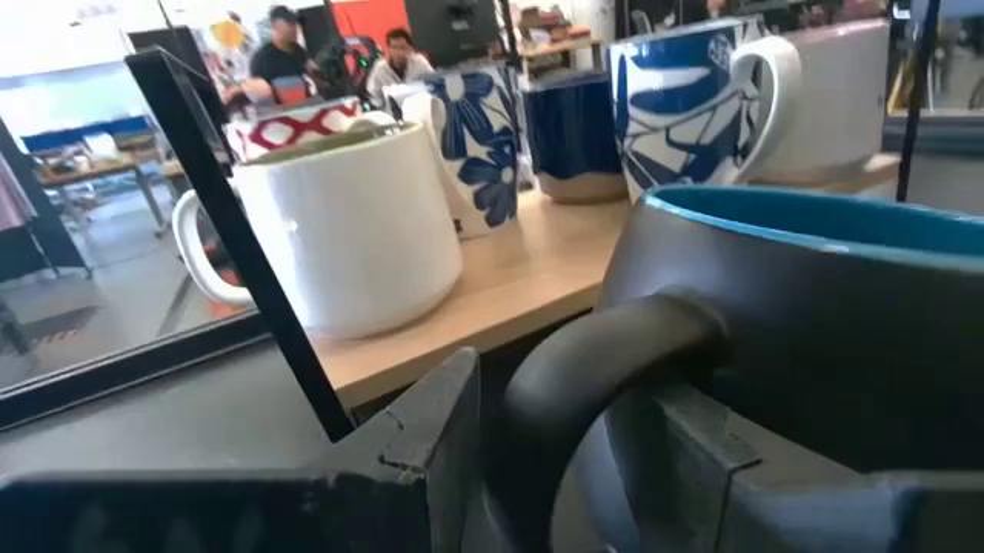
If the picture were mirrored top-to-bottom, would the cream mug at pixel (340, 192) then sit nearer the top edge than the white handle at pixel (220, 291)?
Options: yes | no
no
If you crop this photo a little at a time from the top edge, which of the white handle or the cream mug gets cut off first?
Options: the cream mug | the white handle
the cream mug
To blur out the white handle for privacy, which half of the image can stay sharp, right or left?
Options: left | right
right
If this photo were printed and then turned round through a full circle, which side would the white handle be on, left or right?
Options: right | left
left
